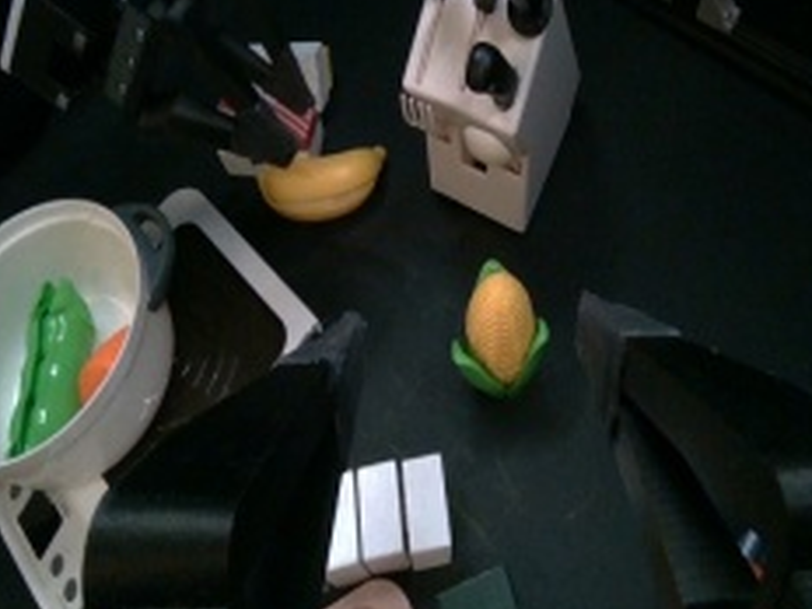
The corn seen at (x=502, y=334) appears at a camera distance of 11.6in.
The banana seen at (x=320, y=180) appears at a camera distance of 15.3in.
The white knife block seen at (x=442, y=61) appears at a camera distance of 12.2in.
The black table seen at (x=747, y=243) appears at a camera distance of 14.7in.
